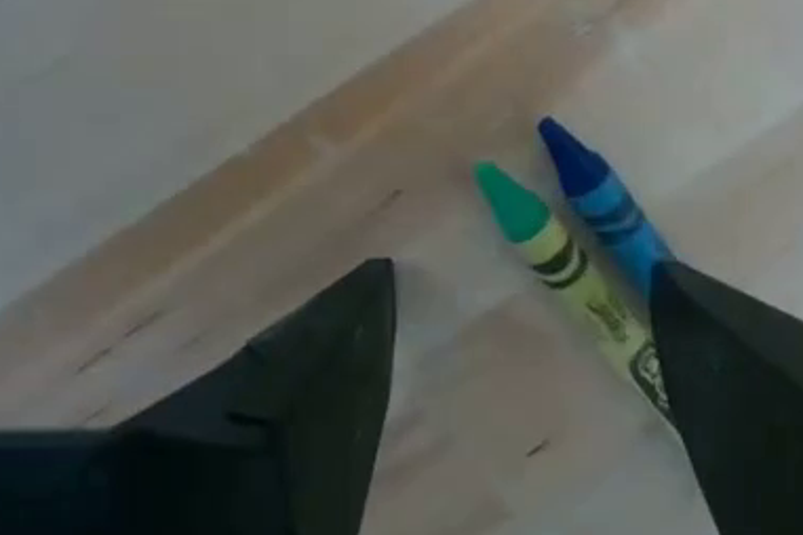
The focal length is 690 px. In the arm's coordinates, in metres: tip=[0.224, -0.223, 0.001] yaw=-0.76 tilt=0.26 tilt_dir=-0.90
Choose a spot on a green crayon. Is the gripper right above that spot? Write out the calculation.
Green crayon: at (540, 236)
Spot straight below the gripper: (508, 261)
Error right in the picture ≈ 0.003 m
Error up in the picture ≈ 0.008 m
Picture right, in the arm's axes = (cos(yaw), sin(yaw)) = (cos(-0.76), sin(-0.76)) = (0.725, -0.689)
Picture up, in the arm's axes = (-sin(yaw), cos(yaw)) = (0.689, 0.725)
Move = error right × picture right + error up × picture up = 0.003 × (0.725, -0.689) + 0.008 × (0.689, 0.725) = (0.008, 0.004) m
Target = tip + move = (0.224, -0.223) + (0.008, 0.004) = (0.232, -0.219) m
Distance to move = √(0.008² + 0.004²) = 0.009 m
Lined up (within 0.02 m)? 0.009 < 0.02, so yes
